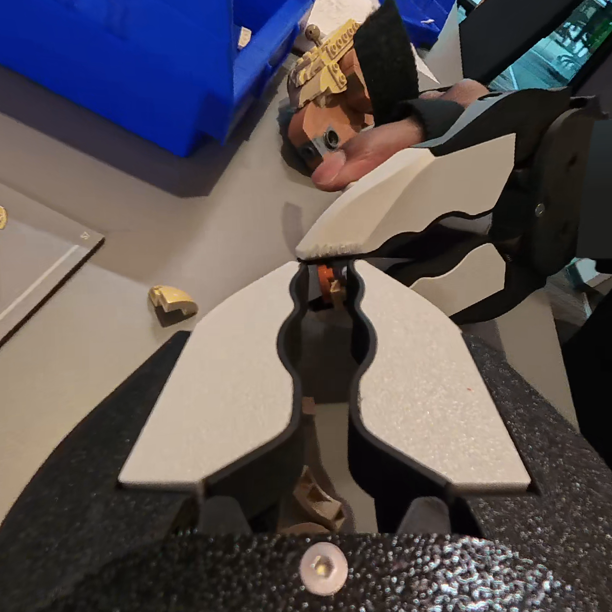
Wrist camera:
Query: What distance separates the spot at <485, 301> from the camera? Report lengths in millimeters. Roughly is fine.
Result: Around 170 mm
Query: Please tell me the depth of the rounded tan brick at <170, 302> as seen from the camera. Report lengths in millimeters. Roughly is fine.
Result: Around 164 mm
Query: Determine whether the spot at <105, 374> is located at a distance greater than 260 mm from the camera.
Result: No
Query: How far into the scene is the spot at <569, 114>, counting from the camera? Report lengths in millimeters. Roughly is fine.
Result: Around 145 mm
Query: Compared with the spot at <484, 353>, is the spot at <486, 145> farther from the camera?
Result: Yes
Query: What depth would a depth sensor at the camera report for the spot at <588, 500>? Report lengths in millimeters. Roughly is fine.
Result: Around 58 mm
